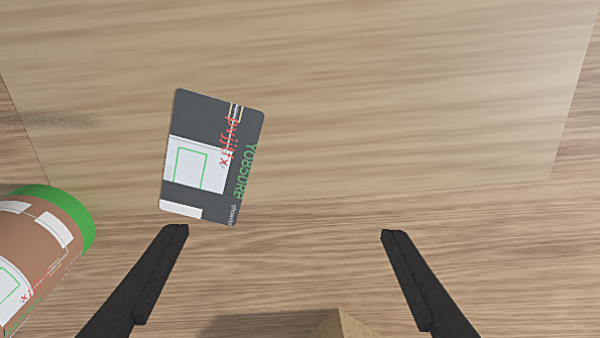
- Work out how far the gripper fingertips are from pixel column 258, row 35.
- 12.2 centimeters
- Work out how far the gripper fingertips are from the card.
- 11.8 centimeters
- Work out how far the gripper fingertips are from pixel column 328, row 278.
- 16.5 centimeters
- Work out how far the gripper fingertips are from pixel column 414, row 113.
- 13.4 centimeters
